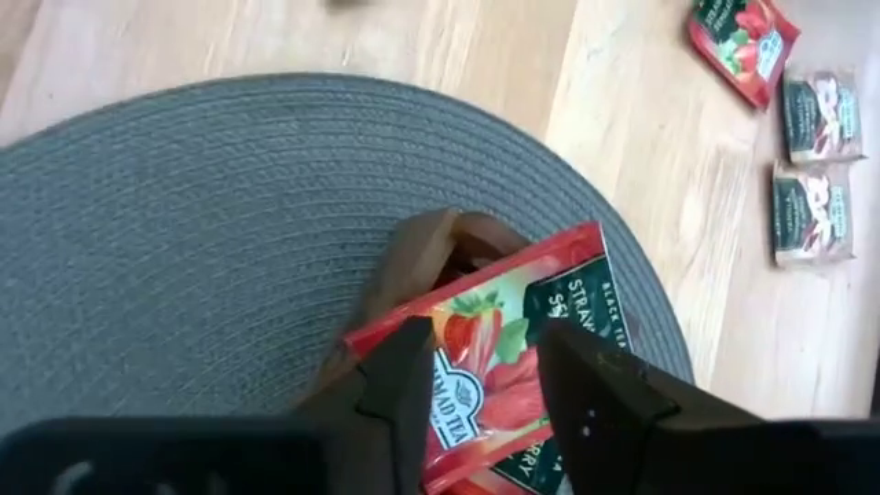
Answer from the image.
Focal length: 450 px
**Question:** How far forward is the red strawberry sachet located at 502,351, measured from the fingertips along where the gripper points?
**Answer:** 0.5 inches

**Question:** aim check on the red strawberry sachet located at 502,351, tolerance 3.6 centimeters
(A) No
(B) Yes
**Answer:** (B) Yes

